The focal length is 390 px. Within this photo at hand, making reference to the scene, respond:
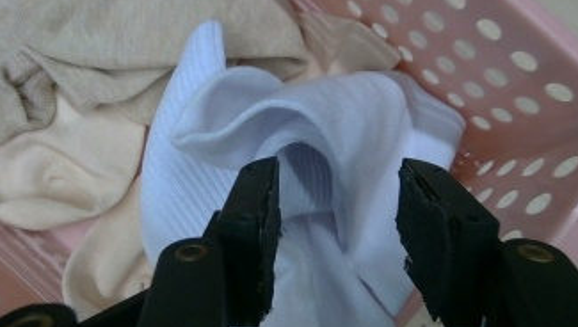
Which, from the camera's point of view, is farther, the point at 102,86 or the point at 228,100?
the point at 102,86

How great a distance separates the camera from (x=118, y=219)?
6.86 inches

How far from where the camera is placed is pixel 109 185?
0.174 meters

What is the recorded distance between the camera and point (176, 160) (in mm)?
144

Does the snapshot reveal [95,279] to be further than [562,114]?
Yes

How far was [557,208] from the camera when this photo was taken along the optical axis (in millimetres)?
108

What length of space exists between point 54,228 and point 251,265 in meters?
0.146

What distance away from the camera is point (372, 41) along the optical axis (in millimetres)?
163

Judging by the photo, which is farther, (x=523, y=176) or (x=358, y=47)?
(x=358, y=47)

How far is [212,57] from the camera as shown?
0.138m

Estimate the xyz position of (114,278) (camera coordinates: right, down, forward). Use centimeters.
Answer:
(-7.7, 5.1, 17.3)

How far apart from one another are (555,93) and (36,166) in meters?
0.209

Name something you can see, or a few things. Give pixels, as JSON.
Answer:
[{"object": "white ribbed sock", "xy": [329, 119]}]

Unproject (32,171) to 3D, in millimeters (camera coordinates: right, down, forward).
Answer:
(-115, 4, 179)

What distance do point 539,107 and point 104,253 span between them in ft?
0.600

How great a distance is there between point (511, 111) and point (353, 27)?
0.073 meters

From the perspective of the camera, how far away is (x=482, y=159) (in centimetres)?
17.1

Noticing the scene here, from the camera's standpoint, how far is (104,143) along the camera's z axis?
0.178 m
